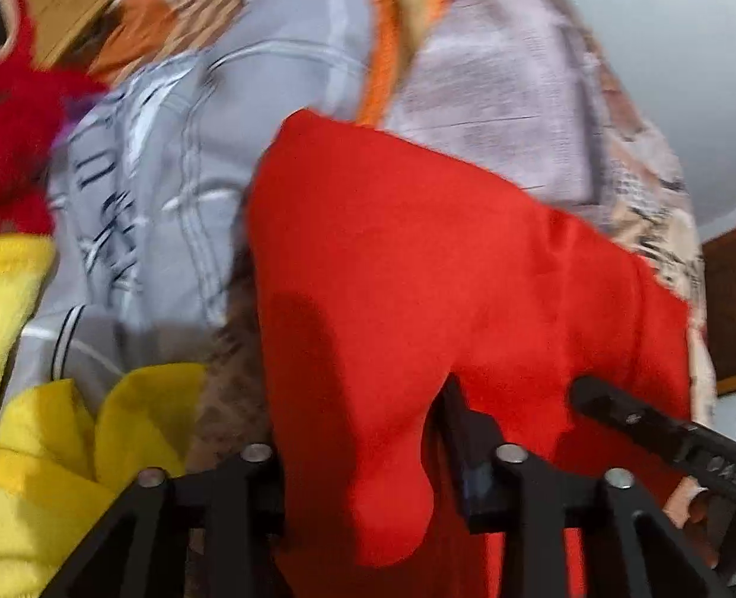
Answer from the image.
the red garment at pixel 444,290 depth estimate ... 10.9 cm
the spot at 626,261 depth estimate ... 17.0 cm
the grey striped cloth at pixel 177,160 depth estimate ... 13.9 cm
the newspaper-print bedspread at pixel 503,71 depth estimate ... 17.9 cm
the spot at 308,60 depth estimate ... 14.9 cm
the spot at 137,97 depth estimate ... 17.1 cm
